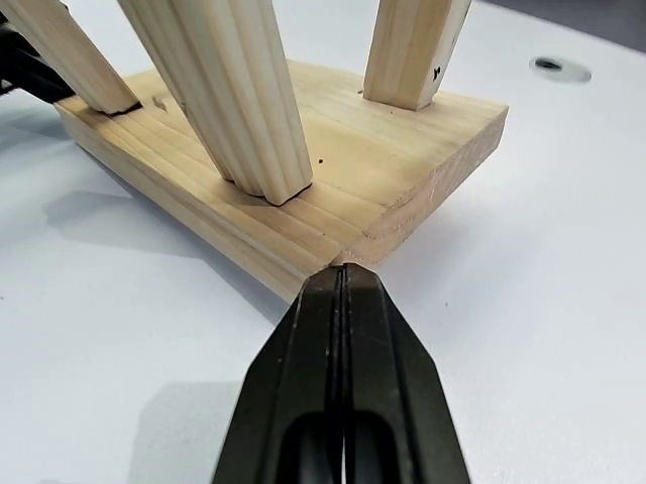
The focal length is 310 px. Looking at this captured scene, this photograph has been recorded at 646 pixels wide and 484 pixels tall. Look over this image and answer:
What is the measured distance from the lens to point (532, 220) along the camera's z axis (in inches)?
7.36

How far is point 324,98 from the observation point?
0.173 metres

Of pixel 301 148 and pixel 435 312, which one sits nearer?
pixel 301 148

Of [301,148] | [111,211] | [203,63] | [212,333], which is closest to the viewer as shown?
[203,63]

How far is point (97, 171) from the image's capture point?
210 mm

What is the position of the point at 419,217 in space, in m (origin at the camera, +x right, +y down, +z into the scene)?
(0.039, -0.018, 0.137)

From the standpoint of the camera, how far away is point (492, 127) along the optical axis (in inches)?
6.05

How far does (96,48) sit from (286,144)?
14.8 cm

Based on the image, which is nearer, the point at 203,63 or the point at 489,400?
the point at 203,63

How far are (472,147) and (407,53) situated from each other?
2.11 inches

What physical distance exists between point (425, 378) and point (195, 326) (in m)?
0.114

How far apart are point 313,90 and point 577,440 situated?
210mm

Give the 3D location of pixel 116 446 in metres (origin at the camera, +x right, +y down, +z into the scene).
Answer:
(-0.080, 0.070, 0.112)

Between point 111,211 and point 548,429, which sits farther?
point 111,211

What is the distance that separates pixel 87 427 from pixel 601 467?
19.4 centimetres

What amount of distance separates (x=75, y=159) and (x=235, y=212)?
0.620 ft

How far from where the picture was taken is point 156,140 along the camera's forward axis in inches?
6.24

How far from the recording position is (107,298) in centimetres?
14.9

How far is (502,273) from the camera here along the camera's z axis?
164 mm

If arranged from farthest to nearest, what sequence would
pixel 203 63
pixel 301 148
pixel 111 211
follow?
pixel 111 211
pixel 301 148
pixel 203 63

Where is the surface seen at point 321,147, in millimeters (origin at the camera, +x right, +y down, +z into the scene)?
(-5, -50, 140)

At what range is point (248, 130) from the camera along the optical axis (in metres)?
0.095

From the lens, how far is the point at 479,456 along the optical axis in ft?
0.373
